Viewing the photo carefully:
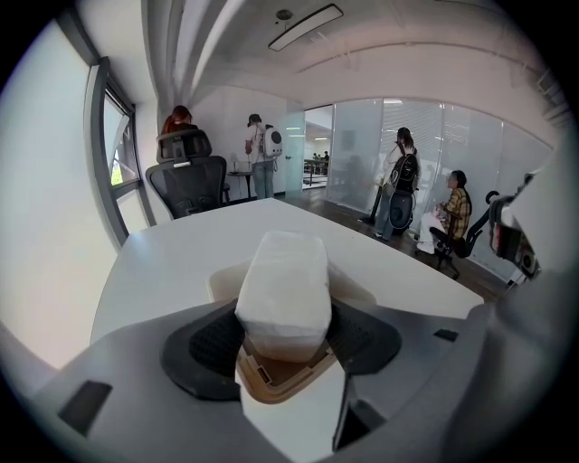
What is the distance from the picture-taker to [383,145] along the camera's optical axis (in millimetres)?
1989

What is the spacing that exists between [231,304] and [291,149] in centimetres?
369.1

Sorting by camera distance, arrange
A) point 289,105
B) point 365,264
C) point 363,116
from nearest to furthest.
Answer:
1. point 365,264
2. point 363,116
3. point 289,105

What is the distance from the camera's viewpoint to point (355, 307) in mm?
64

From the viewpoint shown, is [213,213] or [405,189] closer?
[213,213]

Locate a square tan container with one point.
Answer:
[270,388]

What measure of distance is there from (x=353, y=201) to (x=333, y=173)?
819mm

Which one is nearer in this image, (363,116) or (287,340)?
(287,340)

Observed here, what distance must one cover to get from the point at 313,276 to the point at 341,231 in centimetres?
30.9

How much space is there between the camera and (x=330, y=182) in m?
3.11

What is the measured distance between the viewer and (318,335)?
0.217 ft

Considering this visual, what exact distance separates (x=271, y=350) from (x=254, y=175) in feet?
7.94

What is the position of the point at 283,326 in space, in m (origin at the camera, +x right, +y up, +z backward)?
(-0.002, -0.051, -0.065)

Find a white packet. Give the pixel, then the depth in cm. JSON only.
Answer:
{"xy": [284, 288], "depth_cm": 7.9}

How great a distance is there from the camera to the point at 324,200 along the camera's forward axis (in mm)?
3355

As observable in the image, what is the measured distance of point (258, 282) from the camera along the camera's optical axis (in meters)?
0.08

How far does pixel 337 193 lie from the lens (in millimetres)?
3063

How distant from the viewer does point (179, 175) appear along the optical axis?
0.68m

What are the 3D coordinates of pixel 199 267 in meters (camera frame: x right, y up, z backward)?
(-0.165, -0.067, -0.225)
